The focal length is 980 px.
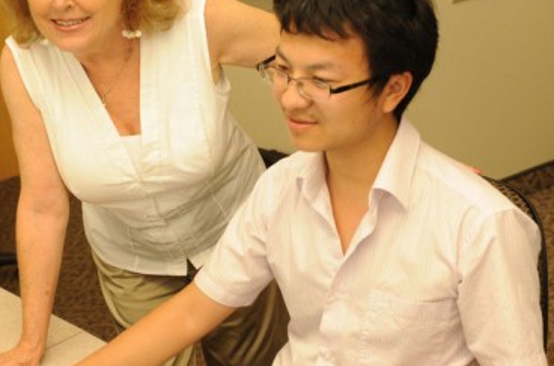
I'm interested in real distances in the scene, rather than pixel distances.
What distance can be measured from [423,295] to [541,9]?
249 cm

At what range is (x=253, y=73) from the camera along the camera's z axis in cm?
395

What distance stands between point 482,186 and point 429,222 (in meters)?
0.09

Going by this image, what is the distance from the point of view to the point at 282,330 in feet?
6.59

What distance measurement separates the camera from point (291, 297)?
1.48 meters

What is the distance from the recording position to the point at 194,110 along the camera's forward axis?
1781 millimetres

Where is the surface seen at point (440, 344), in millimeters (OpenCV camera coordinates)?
(225, 222, 1352)

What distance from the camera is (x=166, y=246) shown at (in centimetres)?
188

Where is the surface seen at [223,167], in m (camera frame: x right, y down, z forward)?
(-0.10, -0.03, 1.89)

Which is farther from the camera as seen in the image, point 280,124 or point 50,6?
point 280,124

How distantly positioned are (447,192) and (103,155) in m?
0.69

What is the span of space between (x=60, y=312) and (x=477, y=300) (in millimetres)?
2248

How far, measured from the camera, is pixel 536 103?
3.68 meters

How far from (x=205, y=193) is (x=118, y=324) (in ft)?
1.17

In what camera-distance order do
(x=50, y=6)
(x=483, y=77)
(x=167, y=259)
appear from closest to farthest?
(x=50, y=6)
(x=167, y=259)
(x=483, y=77)

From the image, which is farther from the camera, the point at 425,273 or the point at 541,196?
the point at 541,196

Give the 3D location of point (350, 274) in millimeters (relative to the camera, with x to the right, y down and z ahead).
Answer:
(103, 130, 1386)

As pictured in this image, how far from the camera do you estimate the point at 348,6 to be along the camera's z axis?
1295mm

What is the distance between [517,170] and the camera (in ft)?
12.3

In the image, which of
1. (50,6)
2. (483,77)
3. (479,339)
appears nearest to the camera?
(479,339)

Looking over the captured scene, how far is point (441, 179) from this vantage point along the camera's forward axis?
52.8 inches

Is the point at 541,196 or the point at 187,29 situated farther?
the point at 541,196

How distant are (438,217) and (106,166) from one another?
69 cm
